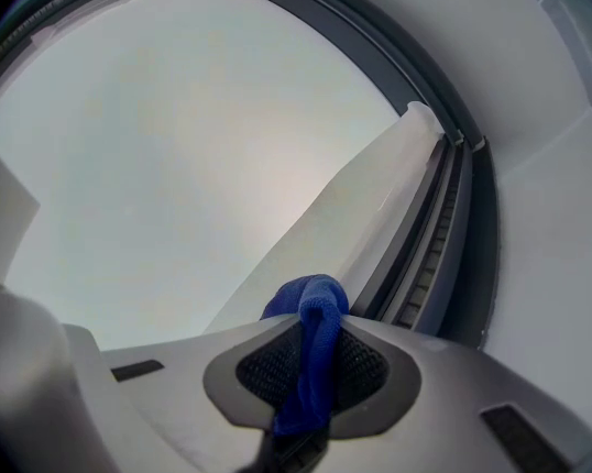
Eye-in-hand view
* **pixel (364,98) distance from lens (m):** 0.206
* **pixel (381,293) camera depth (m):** 0.109
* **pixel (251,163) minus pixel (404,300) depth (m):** 0.049
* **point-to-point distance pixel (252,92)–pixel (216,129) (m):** 0.064
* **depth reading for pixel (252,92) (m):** 0.149
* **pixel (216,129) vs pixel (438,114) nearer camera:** pixel (216,129)
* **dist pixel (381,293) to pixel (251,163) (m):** 0.154
